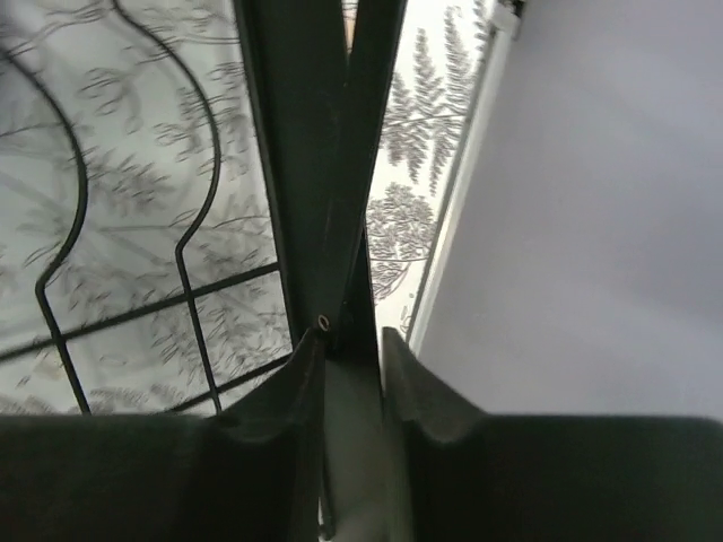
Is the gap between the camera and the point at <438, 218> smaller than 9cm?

no

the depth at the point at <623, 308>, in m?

Maybe 0.195m.

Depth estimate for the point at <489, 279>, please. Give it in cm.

I'd estimate 24.9cm.

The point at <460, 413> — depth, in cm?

Its depth is about 7.7cm.

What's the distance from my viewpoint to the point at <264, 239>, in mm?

About 166mm from the camera.

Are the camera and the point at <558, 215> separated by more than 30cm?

no

